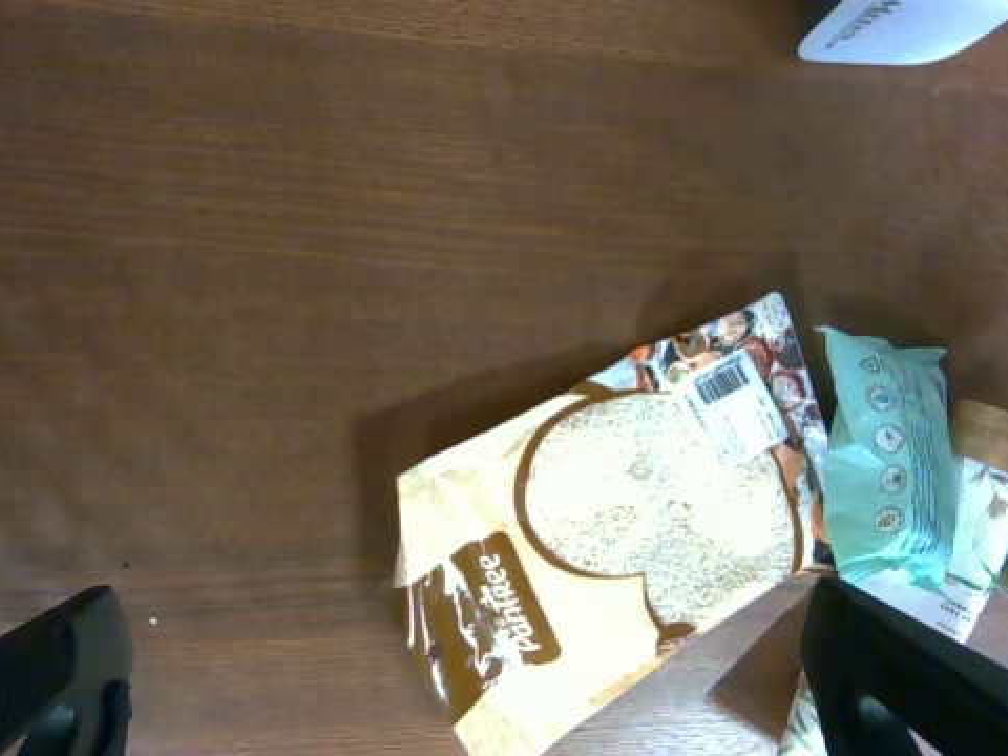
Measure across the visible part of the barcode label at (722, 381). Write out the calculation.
Physical size ≈ 2.4 cm
Edges: (699, 393), (744, 371)
Size in the image = √((744 − 699)² + (393 − 371)²) = 50 px
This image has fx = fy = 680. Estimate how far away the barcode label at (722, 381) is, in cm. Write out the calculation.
Depth = focal length × physical size / size in the image = 680 × 2.4 / 50 = 32.6 cm
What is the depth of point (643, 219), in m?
0.338
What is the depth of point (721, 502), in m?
0.333
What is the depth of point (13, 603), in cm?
30.3
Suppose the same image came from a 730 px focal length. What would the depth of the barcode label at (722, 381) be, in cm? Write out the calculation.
Depth = focal length × physical size / size in the image = 730 × 2.4 / 50 = 35.0 cm
